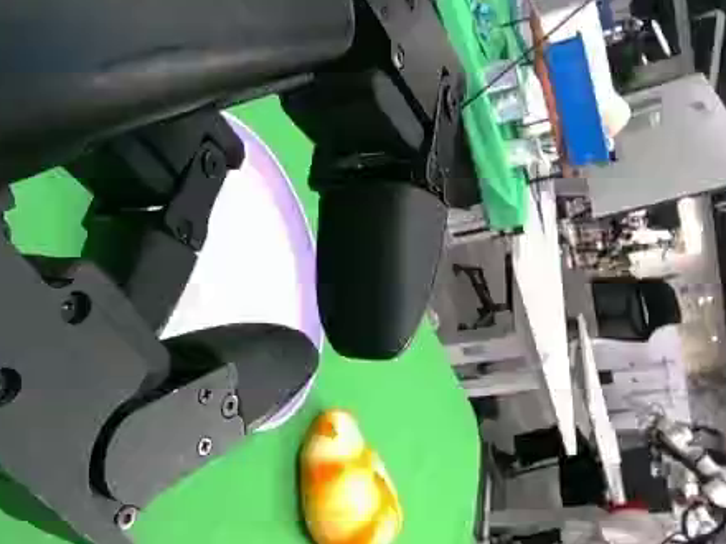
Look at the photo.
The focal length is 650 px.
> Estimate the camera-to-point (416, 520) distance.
25.3 inches
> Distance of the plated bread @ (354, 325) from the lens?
not found
